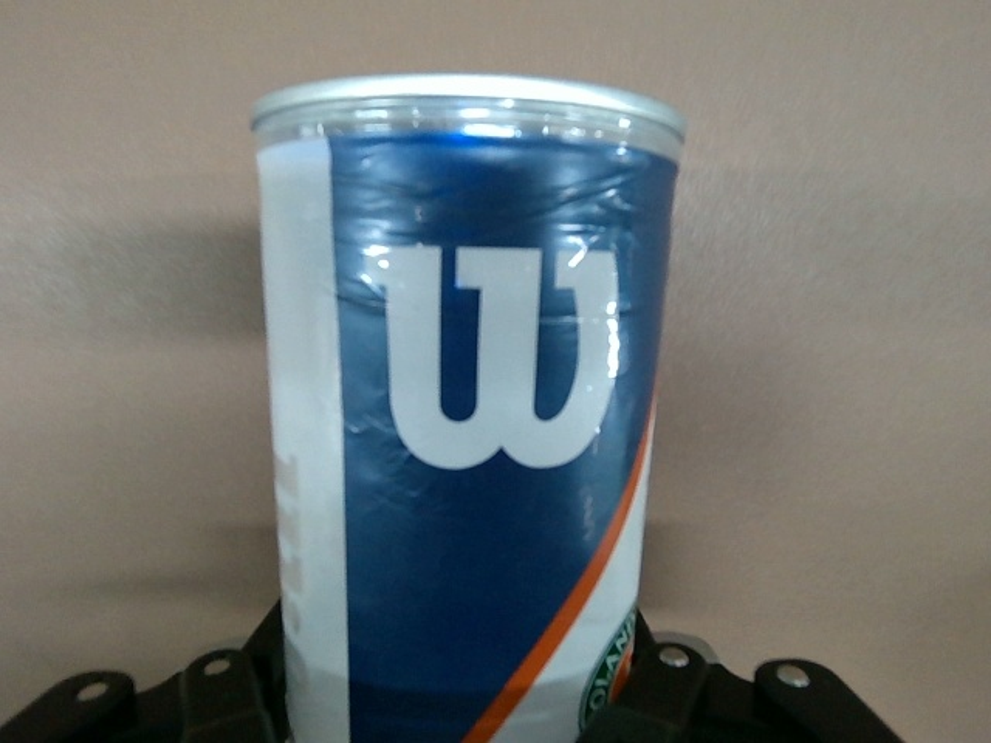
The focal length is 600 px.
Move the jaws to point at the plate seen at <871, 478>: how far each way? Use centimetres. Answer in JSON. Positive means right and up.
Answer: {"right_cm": null, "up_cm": null}
